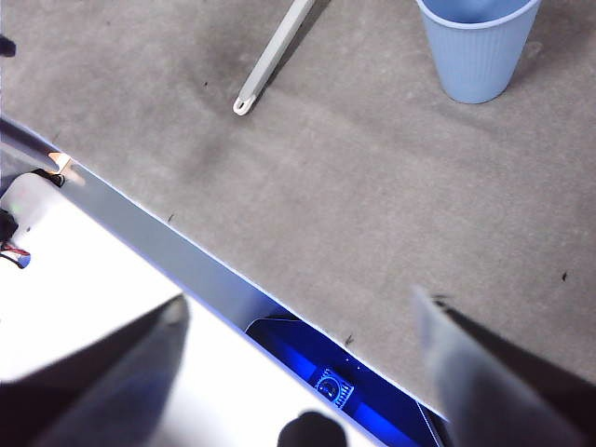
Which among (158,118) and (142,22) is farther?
(142,22)

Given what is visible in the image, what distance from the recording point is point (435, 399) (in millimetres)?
300

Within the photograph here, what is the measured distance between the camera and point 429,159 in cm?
35.4

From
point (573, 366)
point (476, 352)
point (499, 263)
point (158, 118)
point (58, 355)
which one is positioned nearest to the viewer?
point (476, 352)

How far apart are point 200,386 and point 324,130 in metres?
0.251

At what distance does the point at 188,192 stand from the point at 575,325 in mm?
346

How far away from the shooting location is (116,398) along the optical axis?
87 mm

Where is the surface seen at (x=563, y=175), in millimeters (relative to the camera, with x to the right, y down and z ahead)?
(194, -35, 317)

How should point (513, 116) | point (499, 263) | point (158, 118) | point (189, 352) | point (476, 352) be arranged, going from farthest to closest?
1. point (158, 118)
2. point (189, 352)
3. point (513, 116)
4. point (499, 263)
5. point (476, 352)

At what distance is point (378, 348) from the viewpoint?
0.322 m

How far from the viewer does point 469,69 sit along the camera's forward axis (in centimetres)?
31.0

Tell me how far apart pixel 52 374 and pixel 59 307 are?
399 mm

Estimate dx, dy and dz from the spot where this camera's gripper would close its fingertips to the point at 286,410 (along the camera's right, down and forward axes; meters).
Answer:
(-0.016, 0.114, 0.198)

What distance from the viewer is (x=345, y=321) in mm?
336

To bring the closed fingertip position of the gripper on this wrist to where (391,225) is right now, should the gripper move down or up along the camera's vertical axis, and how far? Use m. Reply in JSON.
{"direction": "up", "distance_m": 0.027}

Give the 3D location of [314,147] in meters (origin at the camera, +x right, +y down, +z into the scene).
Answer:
(0.008, -0.070, 0.394)

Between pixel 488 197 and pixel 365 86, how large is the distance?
154mm

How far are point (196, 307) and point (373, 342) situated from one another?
0.161m

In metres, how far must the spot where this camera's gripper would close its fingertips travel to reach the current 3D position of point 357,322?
0.219

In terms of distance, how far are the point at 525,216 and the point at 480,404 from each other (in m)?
0.258

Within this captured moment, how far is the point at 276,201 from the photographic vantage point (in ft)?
1.278

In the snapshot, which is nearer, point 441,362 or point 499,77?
point 441,362

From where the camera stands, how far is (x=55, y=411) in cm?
6.9

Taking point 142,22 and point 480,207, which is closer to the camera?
point 480,207

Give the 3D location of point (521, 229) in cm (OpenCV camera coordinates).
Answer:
(16.1, 0.5, 31.5)

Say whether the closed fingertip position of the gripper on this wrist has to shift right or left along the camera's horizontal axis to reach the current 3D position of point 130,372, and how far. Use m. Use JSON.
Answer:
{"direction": "left", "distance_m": 0.039}

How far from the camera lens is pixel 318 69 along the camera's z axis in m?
0.419
